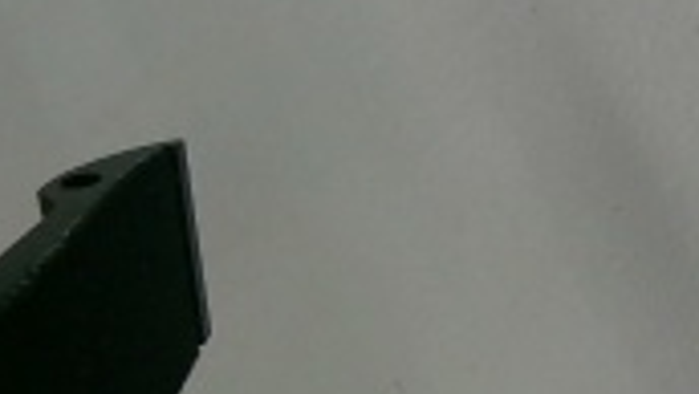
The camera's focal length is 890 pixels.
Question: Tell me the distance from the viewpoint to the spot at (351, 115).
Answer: 0.246m

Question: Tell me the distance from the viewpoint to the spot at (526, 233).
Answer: 0.234m

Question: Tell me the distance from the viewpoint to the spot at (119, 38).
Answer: 0.264m

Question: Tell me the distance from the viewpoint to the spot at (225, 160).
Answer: 0.256m

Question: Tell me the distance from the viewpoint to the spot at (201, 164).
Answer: 0.258m

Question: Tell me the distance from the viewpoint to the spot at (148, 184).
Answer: 0.097m

